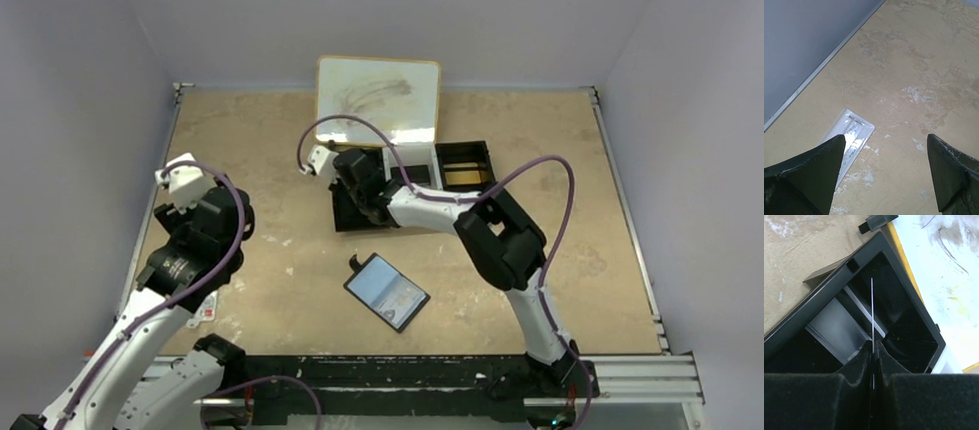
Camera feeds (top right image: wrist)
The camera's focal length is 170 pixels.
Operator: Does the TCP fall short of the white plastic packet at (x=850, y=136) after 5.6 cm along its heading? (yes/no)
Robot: Yes.
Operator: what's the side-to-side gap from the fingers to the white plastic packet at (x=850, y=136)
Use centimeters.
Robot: Left by 8.4 cm.
